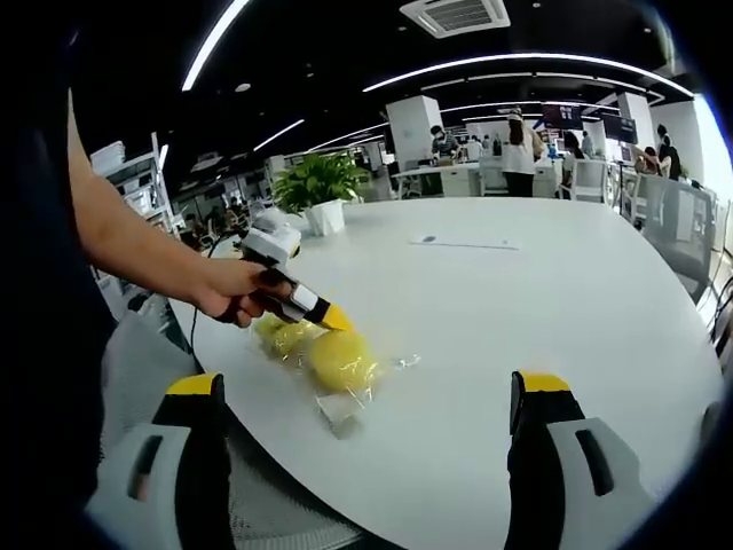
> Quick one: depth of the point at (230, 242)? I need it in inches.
56.9
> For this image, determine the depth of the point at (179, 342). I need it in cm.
94.8
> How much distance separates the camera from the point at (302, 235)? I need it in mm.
1044
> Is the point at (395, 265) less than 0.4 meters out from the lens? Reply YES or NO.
NO
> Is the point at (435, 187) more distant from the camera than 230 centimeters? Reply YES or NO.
YES
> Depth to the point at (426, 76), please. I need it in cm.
368.6
